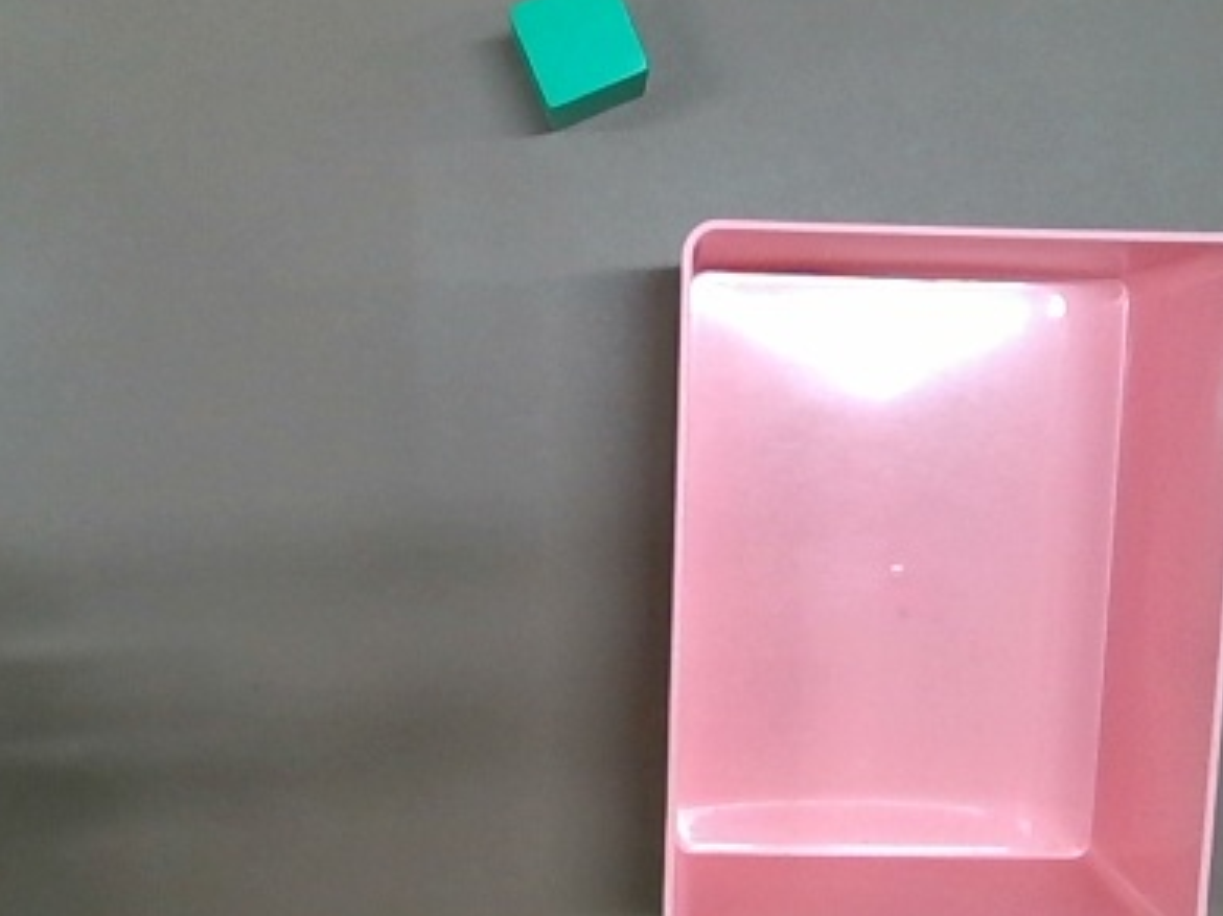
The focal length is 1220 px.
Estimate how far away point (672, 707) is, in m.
0.581
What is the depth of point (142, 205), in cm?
59.7
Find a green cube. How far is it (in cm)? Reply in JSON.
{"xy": [575, 45], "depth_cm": 54.8}
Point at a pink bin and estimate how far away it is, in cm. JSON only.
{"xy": [954, 914], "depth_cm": 58.1}
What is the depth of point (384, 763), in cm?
63.1
